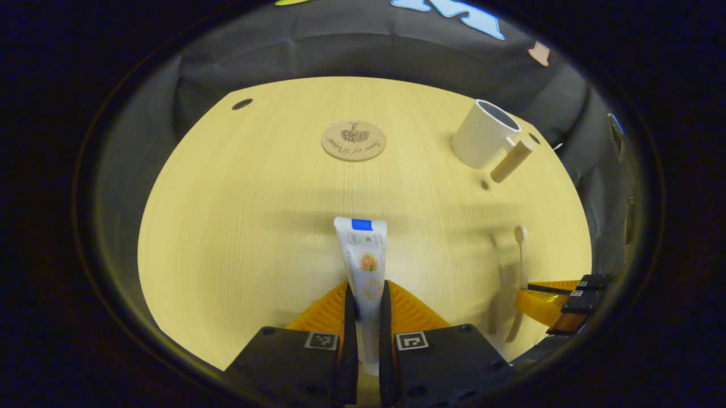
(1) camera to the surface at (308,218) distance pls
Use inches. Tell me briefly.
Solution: Depth: 7.4 inches.
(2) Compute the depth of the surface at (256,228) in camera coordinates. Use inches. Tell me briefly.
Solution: 6.9 inches from the camera.
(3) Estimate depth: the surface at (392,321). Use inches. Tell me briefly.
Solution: 3.3 inches or so.
